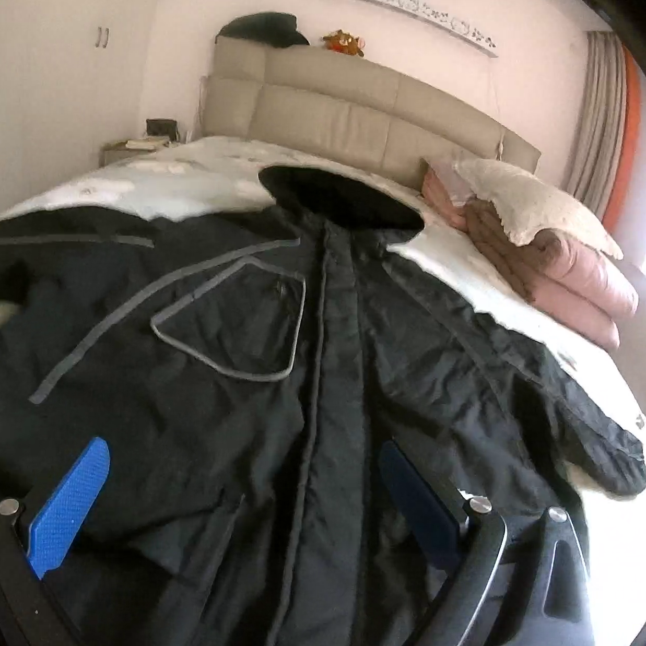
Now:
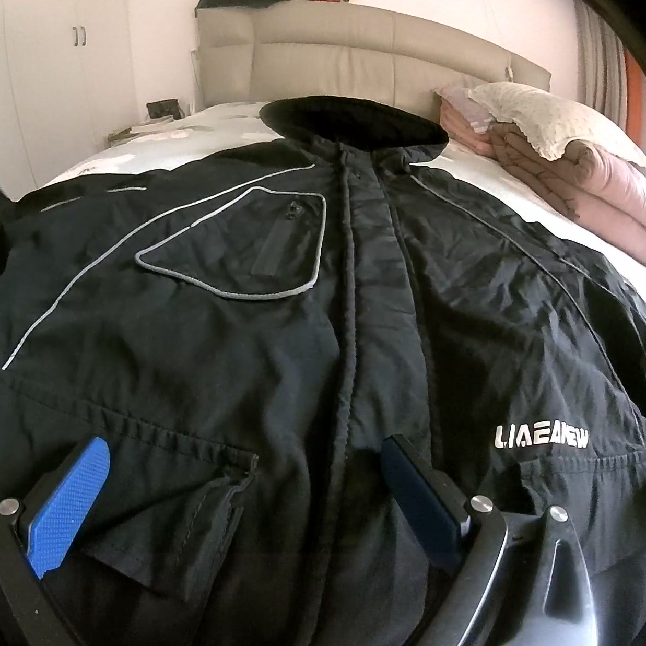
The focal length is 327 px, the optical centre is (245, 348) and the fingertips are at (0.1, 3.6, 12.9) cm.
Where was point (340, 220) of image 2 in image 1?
[315, 310]
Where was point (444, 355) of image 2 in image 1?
[378, 434]
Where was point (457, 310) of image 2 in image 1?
[394, 401]
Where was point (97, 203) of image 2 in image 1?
[113, 257]
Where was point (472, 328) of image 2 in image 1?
[403, 417]
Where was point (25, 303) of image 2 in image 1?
[50, 344]
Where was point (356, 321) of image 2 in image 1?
[318, 404]
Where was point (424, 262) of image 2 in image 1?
[376, 354]
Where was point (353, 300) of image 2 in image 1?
[317, 388]
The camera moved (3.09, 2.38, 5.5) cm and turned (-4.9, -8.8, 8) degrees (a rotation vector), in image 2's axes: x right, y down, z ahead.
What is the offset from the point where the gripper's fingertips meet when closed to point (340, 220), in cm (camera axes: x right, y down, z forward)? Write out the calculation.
In image 1: (315, 310)
Lens distortion: too large to triangulate
Estimated depth ~ 22.7 cm
Right of the camera ~ 7.2 cm
Down from the camera ~ -9.7 cm
Offset = (right, down, depth) - fingertips = (7.2, -9.7, 22.7) - (0.1, 3.6, 12.9) = (7.1, -13.3, 9.8) cm
Would closing now pinch that exact spot? no
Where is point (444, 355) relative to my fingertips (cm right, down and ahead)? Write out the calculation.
In image 1: (378, 434)
Lens distortion: too large to triangulate
Estimated depth ~ 13.7 cm
Right of the camera ~ 9.6 cm
Down from the camera ~ 0.4 cm
Offset = (right, down, depth) - fingertips = (9.6, 0.4, 13.7) - (0.1, 3.6, 12.9) = (9.5, -3.2, 0.8) cm
Would closing now pinch that exact spot? no
